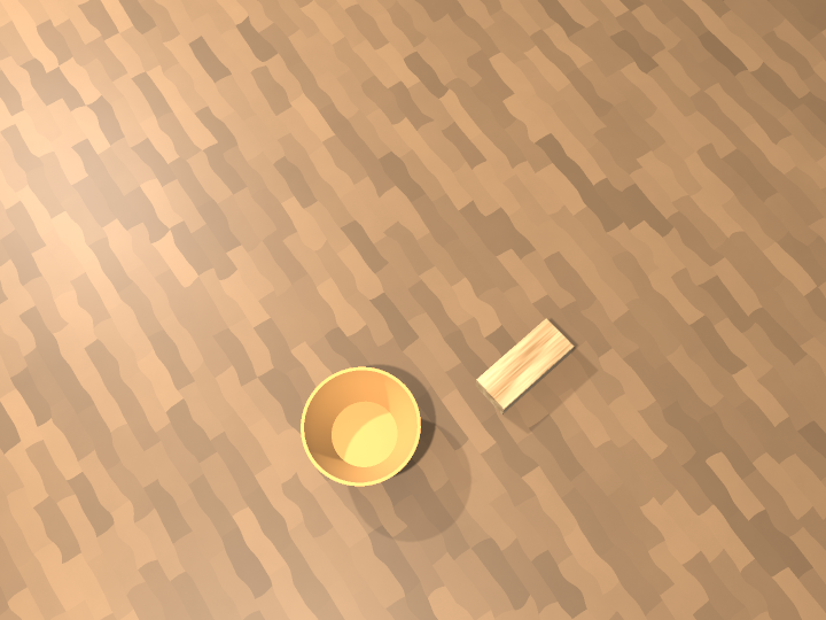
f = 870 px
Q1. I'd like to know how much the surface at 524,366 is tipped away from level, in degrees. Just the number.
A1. 0

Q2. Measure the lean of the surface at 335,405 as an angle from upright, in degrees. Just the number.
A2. 28

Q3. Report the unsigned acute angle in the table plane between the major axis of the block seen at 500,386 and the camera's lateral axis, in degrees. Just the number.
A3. 41

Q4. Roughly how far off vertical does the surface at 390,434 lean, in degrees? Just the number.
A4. 89

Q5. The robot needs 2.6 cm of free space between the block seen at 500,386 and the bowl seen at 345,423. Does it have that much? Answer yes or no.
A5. Yes

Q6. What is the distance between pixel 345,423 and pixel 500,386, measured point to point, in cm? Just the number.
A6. 11.4

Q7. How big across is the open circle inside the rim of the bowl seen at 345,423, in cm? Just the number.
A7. 7.8

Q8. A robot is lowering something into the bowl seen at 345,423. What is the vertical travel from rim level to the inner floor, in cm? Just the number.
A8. 3.2

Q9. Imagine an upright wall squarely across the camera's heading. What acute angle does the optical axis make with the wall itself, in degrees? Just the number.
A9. 19

